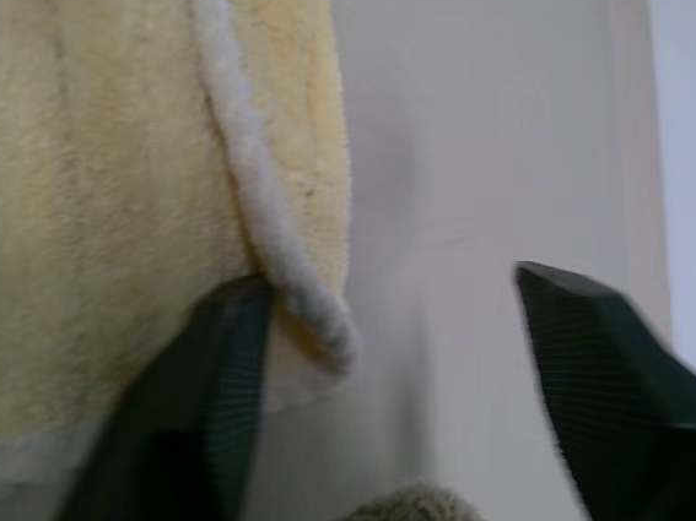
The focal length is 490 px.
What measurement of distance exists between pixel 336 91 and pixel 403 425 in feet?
0.307

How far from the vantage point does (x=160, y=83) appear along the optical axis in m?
0.087

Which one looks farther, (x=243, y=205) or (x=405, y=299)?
(x=405, y=299)

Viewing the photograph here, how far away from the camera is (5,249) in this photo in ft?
0.251

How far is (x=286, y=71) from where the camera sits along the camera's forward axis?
0.354ft

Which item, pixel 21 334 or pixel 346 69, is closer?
pixel 21 334

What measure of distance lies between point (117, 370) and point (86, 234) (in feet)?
0.074

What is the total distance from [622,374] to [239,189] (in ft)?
0.221

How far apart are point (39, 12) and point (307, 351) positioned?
0.073m

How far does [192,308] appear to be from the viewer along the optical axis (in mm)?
82

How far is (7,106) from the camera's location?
0.248 ft

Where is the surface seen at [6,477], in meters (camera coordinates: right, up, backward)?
(-0.051, -0.032, -0.072)

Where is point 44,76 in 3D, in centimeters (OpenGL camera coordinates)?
(-4.9, 3.0, -7.8)

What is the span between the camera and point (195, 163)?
3.37 inches

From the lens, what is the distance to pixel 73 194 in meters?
0.076

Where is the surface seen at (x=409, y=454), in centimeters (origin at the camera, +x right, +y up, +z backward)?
(1.8, -5.6, -14.0)

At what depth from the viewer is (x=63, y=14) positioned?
3.04 inches

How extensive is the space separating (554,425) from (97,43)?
102 mm

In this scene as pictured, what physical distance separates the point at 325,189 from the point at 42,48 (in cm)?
5.9

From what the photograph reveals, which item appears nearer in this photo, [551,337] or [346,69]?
[551,337]

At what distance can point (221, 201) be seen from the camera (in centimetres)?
8.6
